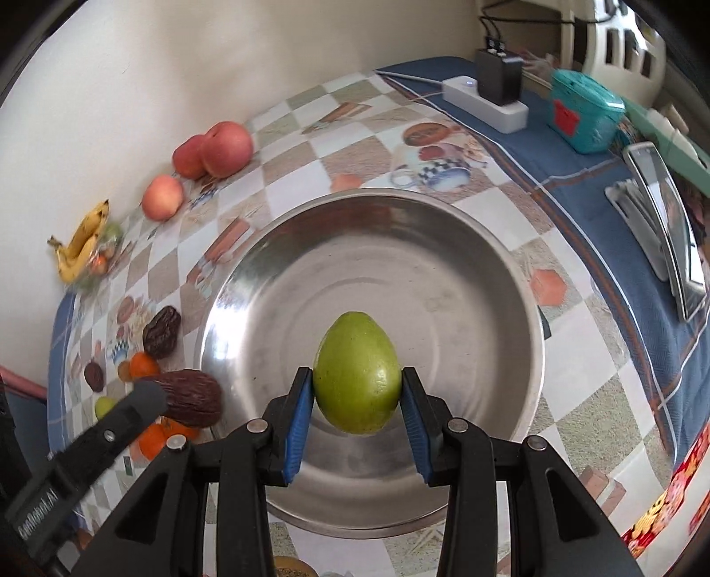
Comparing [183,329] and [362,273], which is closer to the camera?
[362,273]

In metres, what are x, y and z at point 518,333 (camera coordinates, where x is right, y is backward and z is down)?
(0.096, -0.138, 0.017)

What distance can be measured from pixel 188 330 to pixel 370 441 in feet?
0.668

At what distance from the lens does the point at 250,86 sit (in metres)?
0.333

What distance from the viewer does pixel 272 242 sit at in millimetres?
211

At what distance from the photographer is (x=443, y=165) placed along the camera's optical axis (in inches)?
8.75

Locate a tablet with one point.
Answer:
(666, 231)

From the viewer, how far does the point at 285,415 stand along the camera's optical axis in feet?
0.278

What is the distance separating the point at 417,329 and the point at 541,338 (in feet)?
0.272

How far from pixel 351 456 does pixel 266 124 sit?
463 millimetres

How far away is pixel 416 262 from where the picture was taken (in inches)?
7.74

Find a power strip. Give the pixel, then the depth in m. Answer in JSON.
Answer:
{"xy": [486, 106], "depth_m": 0.224}

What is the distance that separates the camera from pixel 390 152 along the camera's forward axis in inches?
9.50

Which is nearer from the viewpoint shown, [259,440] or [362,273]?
[259,440]

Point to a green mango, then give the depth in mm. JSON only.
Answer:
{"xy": [357, 373], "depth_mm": 105}

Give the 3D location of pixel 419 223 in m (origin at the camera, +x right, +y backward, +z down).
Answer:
(0.048, -0.189, -0.059)

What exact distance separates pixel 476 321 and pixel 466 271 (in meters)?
0.035

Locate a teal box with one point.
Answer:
[585,118]

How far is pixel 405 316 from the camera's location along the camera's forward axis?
187 mm

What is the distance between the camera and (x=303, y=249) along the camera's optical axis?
22.1cm

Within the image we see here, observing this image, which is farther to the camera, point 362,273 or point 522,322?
point 362,273
